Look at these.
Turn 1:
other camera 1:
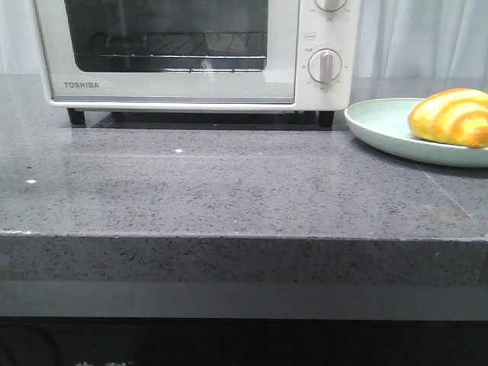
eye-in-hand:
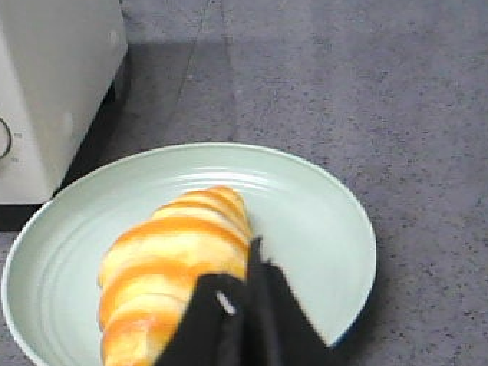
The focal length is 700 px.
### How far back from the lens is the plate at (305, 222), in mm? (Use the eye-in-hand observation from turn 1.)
416 mm

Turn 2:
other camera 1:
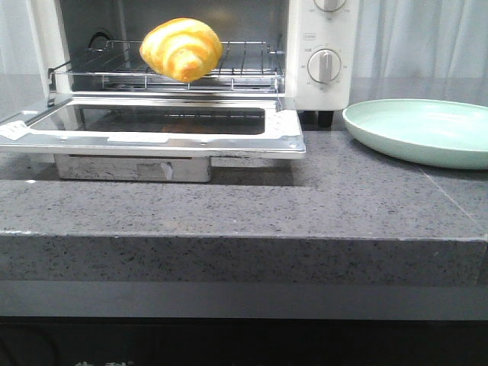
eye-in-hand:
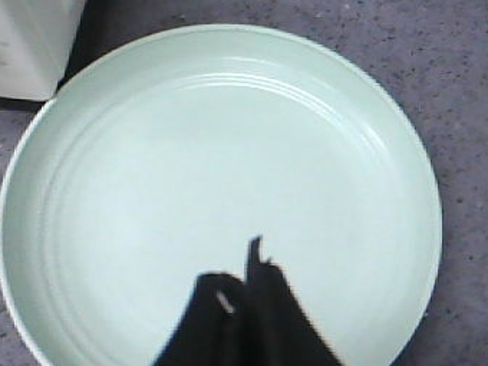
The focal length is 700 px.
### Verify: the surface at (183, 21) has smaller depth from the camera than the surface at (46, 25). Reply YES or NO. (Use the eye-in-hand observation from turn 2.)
NO

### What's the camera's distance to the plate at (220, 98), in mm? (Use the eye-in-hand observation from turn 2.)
360 mm

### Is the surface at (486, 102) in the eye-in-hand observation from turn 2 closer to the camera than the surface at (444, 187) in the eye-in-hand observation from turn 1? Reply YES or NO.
YES

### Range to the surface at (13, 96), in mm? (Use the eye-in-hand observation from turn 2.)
337 mm

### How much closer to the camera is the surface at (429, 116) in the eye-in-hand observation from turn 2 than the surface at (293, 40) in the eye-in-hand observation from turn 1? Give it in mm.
272 mm

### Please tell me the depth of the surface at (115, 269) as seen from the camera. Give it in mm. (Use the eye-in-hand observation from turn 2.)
329 mm

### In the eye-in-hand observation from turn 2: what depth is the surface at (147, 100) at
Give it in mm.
356 mm

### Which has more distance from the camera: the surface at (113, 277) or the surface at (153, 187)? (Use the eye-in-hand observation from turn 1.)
the surface at (153, 187)

